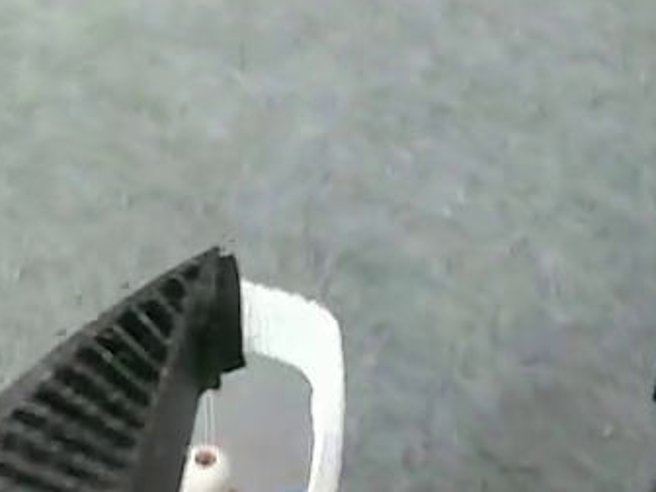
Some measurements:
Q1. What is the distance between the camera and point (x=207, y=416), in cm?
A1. 33.3

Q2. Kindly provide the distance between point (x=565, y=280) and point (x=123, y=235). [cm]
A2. 17.1

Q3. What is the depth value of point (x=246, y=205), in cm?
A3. 35.1

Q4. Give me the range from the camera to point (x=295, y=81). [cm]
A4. 36.1

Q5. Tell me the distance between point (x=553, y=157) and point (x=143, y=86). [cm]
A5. 16.9

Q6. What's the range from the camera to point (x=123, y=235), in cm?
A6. 35.2

